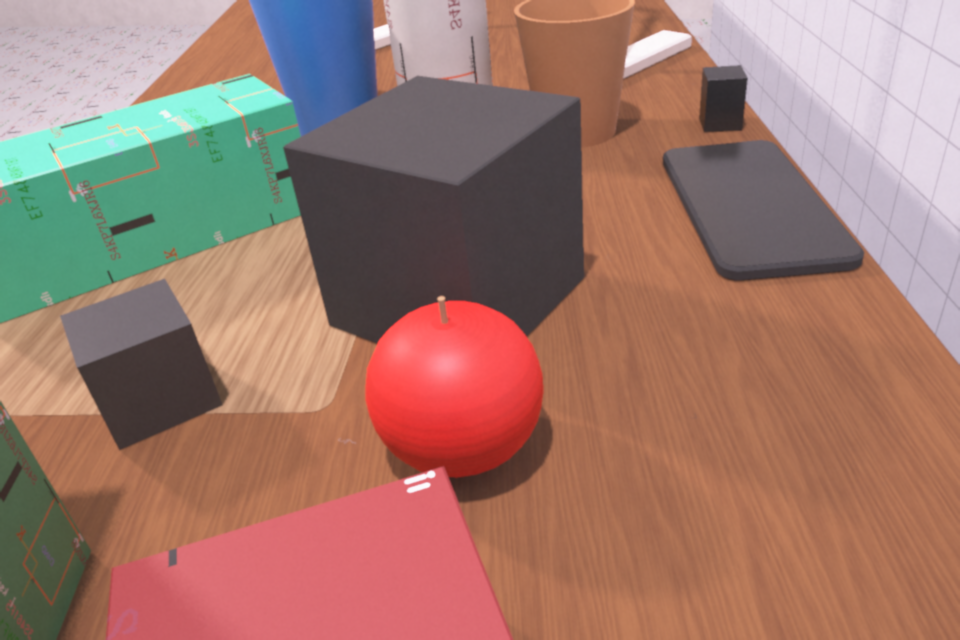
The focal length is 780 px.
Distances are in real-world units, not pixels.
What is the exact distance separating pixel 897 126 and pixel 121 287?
0.696 metres

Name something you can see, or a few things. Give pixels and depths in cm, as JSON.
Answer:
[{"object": "block", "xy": [723, 98], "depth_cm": 52.2}]

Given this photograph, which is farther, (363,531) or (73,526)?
(73,526)

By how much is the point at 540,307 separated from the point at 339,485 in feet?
0.421

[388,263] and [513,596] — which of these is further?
[388,263]

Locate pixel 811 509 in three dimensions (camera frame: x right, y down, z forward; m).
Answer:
(0.115, 0.066, 0.270)

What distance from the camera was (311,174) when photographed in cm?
33.2

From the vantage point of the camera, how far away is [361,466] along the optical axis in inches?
12.12

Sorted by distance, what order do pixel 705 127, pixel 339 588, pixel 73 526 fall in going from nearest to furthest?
pixel 339 588 < pixel 73 526 < pixel 705 127

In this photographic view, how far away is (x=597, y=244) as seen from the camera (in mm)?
429

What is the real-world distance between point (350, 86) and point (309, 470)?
0.341 meters

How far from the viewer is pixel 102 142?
0.427 metres

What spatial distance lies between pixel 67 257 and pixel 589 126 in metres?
0.331

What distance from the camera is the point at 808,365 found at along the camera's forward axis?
33.1 centimetres

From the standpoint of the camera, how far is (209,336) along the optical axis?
39.2 centimetres

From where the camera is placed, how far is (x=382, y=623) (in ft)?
0.589

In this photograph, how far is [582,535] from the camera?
0.270 meters

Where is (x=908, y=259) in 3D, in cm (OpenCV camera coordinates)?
(41.1, -5.8, 74.4)
